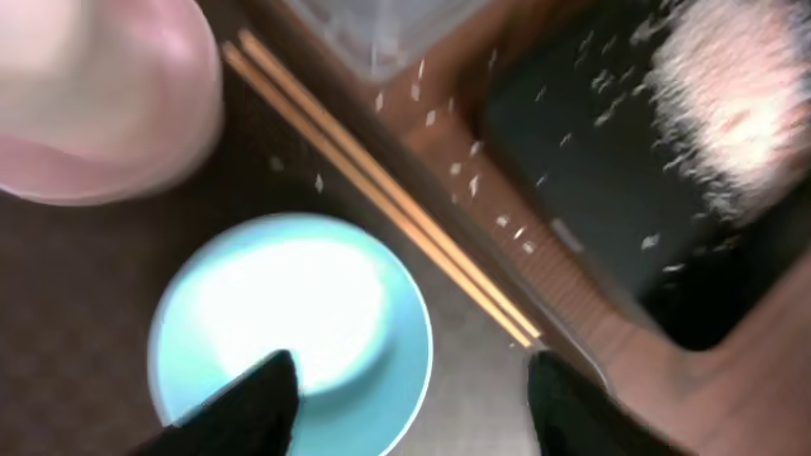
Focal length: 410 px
Q1. does the thin wooden chopsticks @ (379, 190) sit within 5 cm of the gripper's straight-ahead line? Return a boolean.
A1. True

Q2. What direction should the gripper shift laterally to get closer to the light blue round bowl @ (285, 326)?
A2. Left.

Q3. For the light blue round bowl @ (285, 326) to reach the thin wooden chopsticks @ (379, 190), which vertical direction in the image does it need to move?
A3. Up.

